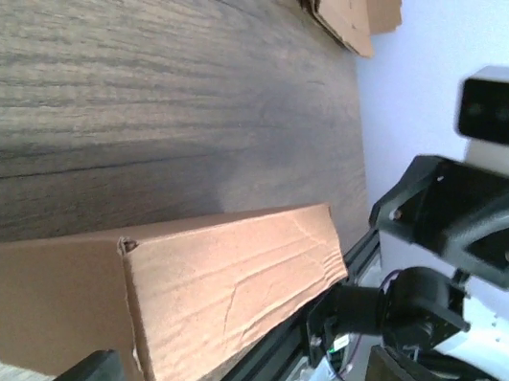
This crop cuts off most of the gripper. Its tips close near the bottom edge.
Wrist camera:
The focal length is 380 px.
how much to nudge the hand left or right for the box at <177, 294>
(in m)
0.022 metres left

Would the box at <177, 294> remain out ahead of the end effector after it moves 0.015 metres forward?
yes

